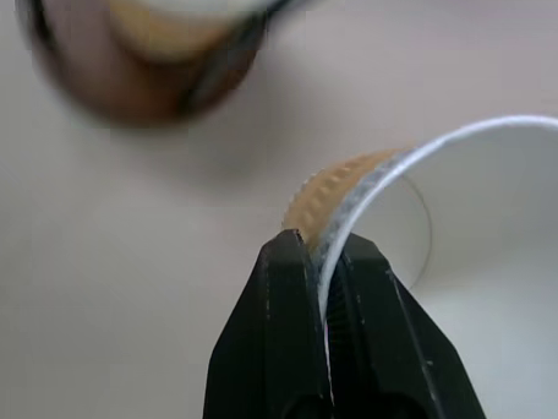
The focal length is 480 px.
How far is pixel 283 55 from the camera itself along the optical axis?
0.766 ft

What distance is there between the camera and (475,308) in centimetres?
13.8

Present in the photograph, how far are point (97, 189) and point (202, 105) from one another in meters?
0.059

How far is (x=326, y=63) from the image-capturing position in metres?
0.242

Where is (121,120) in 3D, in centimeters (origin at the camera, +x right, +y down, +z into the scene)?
(-6.7, -3.8, 20.3)

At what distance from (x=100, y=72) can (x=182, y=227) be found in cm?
7.6

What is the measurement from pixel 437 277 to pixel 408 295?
8.9 cm

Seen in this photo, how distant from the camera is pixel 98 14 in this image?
197 millimetres

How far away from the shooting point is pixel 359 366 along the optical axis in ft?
0.207

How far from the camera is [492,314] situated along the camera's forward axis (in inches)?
5.18

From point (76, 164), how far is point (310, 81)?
0.118 meters

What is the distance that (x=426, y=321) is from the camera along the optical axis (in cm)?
7.0

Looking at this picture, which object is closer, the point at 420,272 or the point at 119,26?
the point at 420,272

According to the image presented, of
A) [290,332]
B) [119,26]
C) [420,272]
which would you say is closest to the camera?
[290,332]

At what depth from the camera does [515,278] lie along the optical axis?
0.411ft

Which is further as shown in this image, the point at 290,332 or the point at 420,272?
the point at 420,272

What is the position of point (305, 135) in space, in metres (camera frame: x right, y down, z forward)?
(0.013, -0.037, 0.241)

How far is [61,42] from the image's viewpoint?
0.193 m

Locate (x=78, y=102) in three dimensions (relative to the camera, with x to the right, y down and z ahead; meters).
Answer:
(-0.085, -0.046, 0.201)

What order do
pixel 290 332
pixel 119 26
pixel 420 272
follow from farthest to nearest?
pixel 119 26, pixel 420 272, pixel 290 332

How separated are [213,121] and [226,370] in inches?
6.79
